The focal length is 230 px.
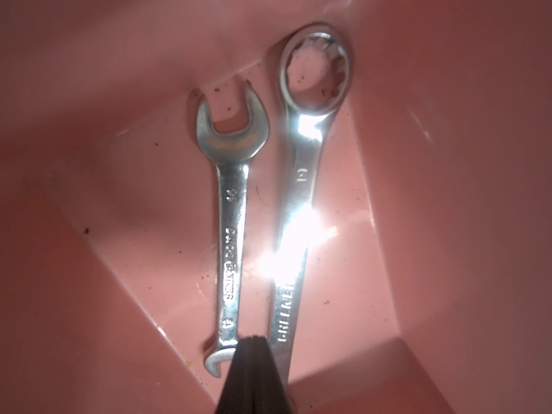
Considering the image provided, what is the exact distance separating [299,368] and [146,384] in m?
0.100

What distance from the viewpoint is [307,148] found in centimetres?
10.7

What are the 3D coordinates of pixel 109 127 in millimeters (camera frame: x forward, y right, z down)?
(90, -69, -31)

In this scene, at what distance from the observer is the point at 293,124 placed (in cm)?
10.2

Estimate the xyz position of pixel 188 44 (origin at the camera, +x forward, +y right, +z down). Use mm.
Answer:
(79, -31, -53)

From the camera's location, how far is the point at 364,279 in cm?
14.5

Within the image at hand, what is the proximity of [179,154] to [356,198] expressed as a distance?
9.0 centimetres

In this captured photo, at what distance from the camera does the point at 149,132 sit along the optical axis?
0.313ft

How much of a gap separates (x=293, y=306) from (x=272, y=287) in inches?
0.67

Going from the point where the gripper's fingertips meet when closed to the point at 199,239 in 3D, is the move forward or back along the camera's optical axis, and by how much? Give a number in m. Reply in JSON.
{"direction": "forward", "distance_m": 0.023}

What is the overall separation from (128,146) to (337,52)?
9.4 centimetres

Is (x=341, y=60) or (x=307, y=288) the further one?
(x=307, y=288)

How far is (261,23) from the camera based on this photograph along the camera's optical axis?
0.277 feet

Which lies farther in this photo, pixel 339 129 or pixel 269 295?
pixel 269 295

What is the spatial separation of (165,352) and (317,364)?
103 millimetres

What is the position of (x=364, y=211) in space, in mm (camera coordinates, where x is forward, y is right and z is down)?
(128, 46, 3)

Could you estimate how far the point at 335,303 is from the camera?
0.485 feet

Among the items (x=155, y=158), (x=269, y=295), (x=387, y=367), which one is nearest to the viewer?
(x=155, y=158)

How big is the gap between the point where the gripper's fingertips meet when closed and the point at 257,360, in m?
0.019

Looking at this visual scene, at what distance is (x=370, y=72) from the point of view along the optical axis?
0.095 metres

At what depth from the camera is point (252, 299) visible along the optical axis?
0.137 meters

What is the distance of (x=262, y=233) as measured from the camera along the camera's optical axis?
0.123 meters

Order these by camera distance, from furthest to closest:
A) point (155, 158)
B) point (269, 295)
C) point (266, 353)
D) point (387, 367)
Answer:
point (387, 367)
point (269, 295)
point (155, 158)
point (266, 353)

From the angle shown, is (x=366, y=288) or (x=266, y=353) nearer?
(x=266, y=353)

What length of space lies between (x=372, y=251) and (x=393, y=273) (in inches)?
0.69

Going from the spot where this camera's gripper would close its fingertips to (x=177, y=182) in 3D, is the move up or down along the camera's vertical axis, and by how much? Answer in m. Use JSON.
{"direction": "up", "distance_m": 0.062}

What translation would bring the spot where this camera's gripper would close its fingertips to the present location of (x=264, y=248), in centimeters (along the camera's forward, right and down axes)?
(3.1, 0.2, -3.0)
